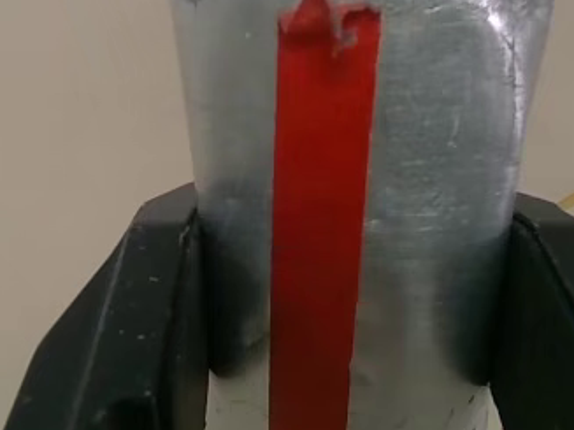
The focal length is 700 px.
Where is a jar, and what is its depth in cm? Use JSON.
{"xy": [357, 181], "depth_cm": 6.8}
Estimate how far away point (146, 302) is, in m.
0.069
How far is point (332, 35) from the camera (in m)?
0.064
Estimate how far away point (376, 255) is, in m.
0.071
